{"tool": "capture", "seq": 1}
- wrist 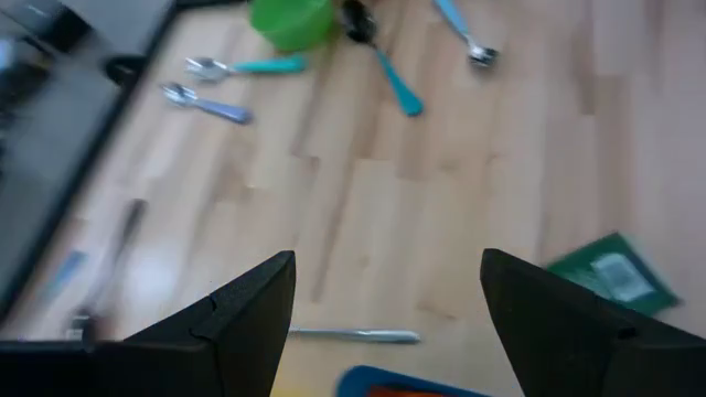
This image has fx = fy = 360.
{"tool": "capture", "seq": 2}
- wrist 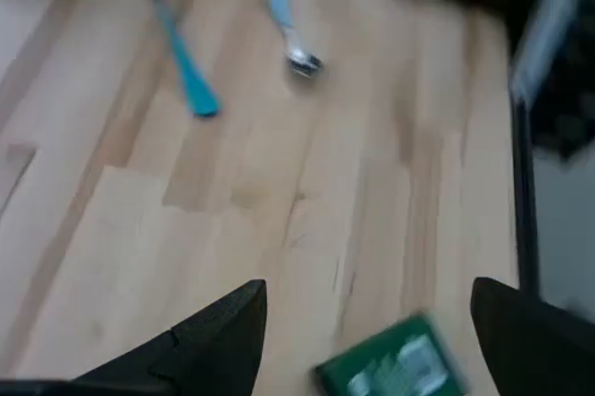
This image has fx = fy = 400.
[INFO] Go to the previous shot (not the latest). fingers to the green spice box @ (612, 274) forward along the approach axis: 116 millimetres
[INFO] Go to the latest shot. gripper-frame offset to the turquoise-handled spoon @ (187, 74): Left 127 millimetres, up 61 millimetres, forward 237 millimetres
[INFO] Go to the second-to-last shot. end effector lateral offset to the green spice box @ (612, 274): Right 165 millimetres
